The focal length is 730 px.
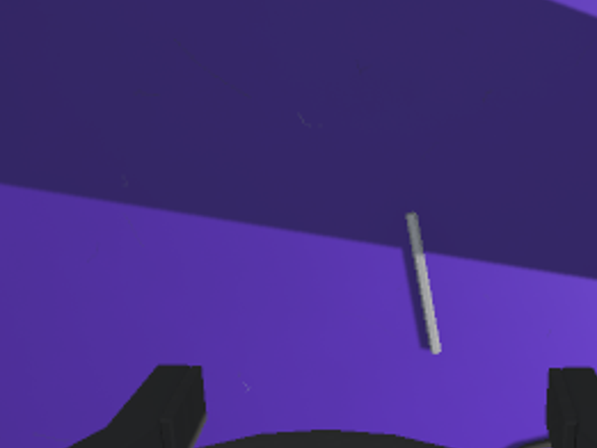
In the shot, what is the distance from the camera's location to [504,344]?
0.854 feet

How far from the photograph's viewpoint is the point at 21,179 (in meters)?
0.267

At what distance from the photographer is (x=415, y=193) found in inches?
9.66

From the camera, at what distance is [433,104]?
234 mm
